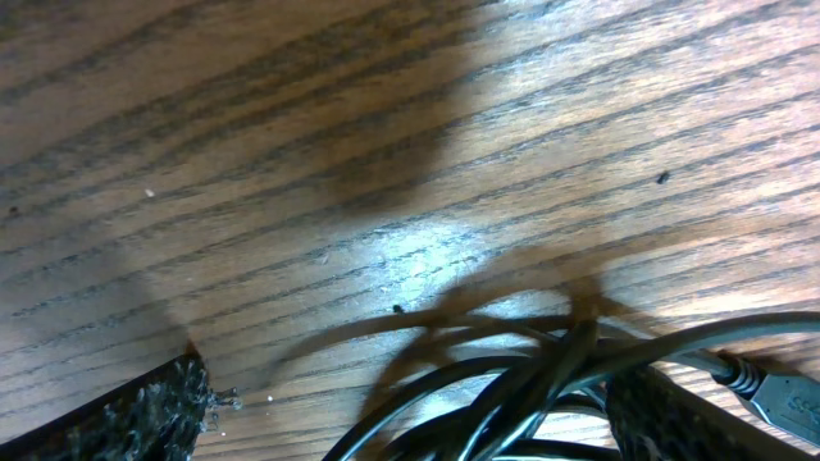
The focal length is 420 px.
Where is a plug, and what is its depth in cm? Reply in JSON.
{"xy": [778, 395], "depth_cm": 10.8}
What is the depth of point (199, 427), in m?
0.094
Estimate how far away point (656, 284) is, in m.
0.095
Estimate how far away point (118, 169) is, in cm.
7.0
